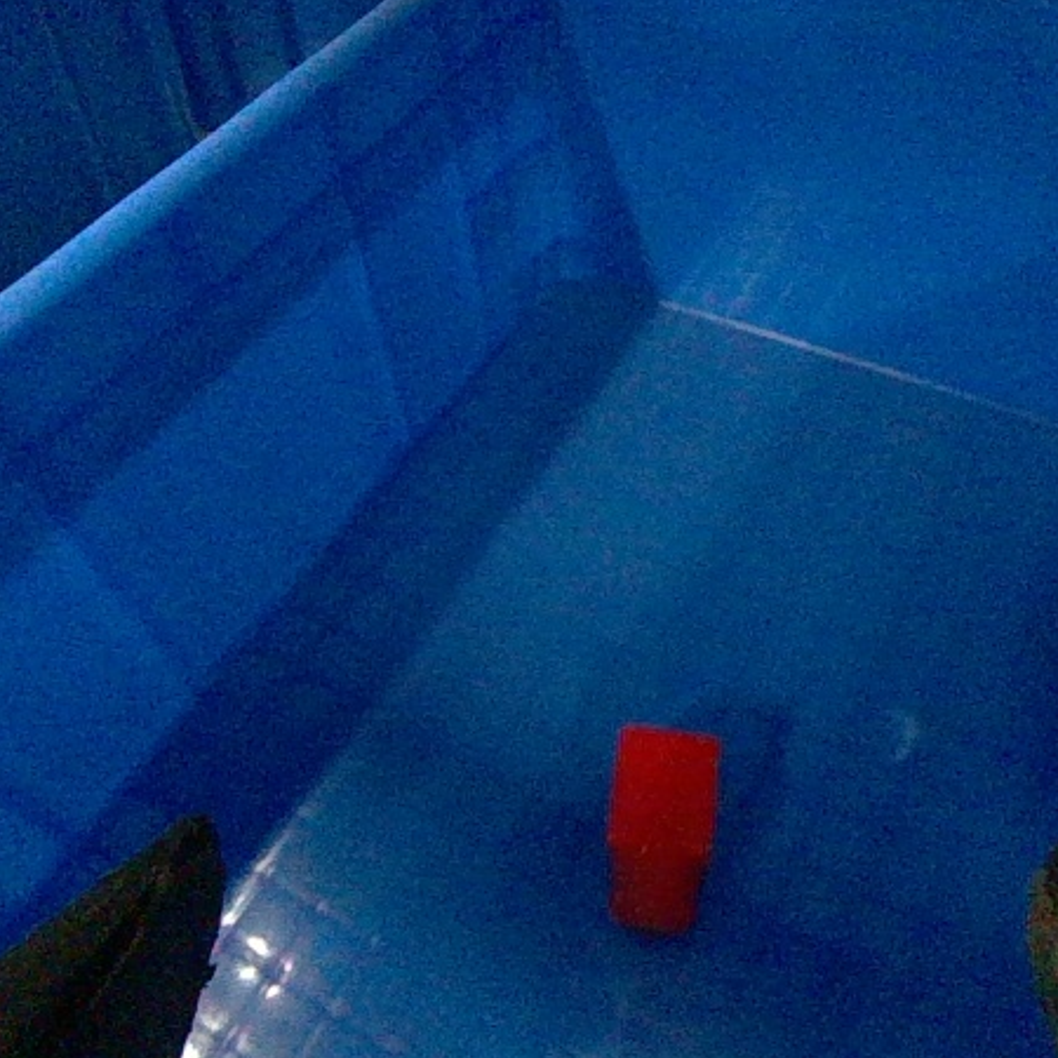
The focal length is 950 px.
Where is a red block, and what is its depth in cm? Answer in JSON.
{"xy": [661, 821], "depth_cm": 24.7}
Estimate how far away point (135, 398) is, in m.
0.264
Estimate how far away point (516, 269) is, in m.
0.441
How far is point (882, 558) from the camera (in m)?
0.371
